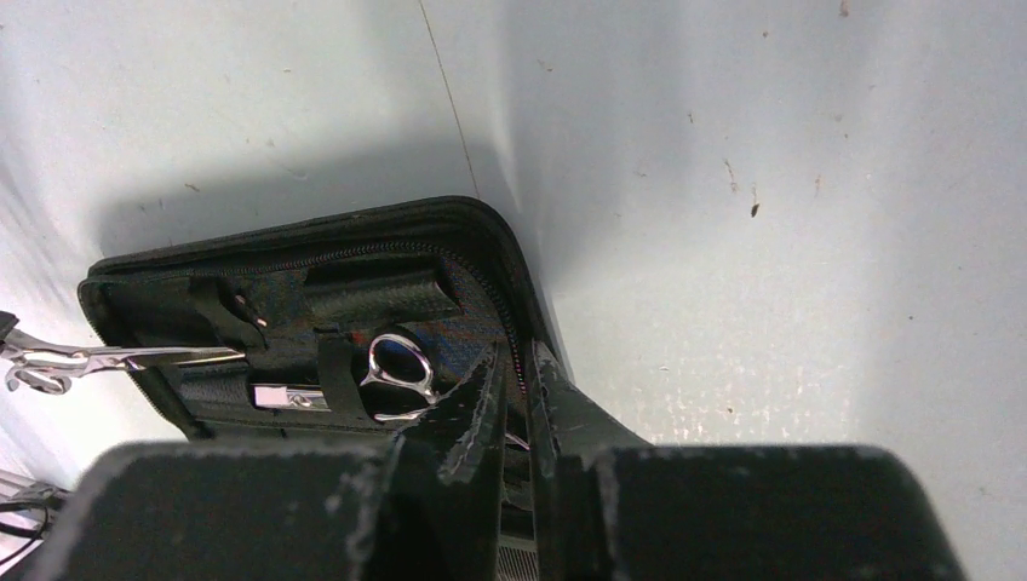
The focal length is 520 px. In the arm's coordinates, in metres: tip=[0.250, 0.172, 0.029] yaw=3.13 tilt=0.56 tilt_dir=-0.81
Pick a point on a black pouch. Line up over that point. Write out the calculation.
Black pouch: at (287, 293)
Where the gripper would land: (537, 324)
Gap right in the image ≈ -0.087 m
Gap up in the image ≈ 0.000 m
Image right, in the arm's axes = (cos(yaw), sin(yaw)) = (cos(3.13), sin(3.13)) = (-1.000, 0.012)
Image up, in the arm's axes = (-sin(yaw), cos(yaw)) = (-0.012, -1.000)
Move = gap right · image right + gap up · image up = -0.087 · (-1.000, 0.012) + 0.000 · (-0.012, -1.000) = (0.087, -0.001) m
Target = tip + move = (0.250, 0.172) + (0.087, -0.001) = (0.337, 0.171) m
Distance to move = √(0.087² + (-0.001)²) = 0.087 m
Lined up to begin with (within 0.02 m)? 0.087 ≥ 0.02, so no
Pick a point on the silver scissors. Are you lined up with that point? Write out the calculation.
Silver scissors: at (51, 363)
Where the gripper would land: (537, 324)
Gap right in the image ≈ -0.225 m
Gap up in the image ≈ -0.057 m
Image right, in the arm's axes = (cos(yaw), sin(yaw)) = (cos(3.13), sin(3.13)) = (-1.000, 0.012)
Image up, in the arm's axes = (-sin(yaw), cos(yaw)) = (-0.012, -1.000)
Move = gap right · image right + gap up · image up = -0.225 · (-1.000, 0.012) + (-0.057) · (-0.012, -1.000) = (0.226, 0.054) m
Target = tip + move = (0.250, 0.172) + (0.226, 0.054) = (0.476, 0.226) m
Distance to move = √(0.226² + 0.054²) = 0.232 m
Lined up (within 0.02 m)? 0.232 ≥ 0.02, so no
